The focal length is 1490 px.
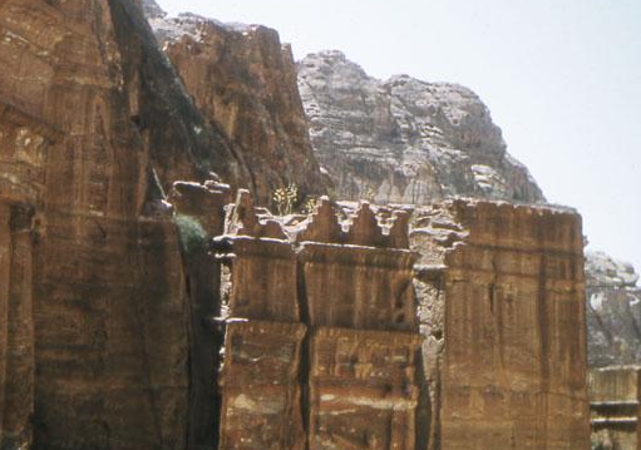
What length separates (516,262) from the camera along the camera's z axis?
35.0m

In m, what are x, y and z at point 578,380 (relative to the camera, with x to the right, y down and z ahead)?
(6.11, 3.69, 35.51)

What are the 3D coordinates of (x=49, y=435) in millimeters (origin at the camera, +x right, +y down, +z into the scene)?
(-4225, 3288, 23013)

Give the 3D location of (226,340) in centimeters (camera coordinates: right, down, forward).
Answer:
(-160, 196, 2526)

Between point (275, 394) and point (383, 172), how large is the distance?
47262mm

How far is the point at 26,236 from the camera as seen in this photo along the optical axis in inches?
657

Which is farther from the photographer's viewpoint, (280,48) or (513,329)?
(280,48)

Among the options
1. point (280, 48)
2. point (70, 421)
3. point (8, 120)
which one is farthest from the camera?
point (280, 48)

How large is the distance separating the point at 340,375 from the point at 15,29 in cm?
1168

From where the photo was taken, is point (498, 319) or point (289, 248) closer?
point (289, 248)

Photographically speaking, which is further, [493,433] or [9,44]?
[493,433]

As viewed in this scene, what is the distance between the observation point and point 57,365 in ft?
76.6

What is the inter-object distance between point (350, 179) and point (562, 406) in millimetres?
37058

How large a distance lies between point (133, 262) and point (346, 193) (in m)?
44.0

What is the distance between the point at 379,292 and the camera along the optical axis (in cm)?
2695

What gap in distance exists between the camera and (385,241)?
2731 cm

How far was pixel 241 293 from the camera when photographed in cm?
2560

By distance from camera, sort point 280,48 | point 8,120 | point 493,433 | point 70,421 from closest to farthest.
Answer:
point 8,120 < point 70,421 < point 493,433 < point 280,48

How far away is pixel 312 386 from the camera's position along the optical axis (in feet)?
85.6

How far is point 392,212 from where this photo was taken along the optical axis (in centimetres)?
2825

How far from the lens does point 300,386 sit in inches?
1026

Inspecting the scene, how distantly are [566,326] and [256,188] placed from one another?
28.8ft

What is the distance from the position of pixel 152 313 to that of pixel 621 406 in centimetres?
1677
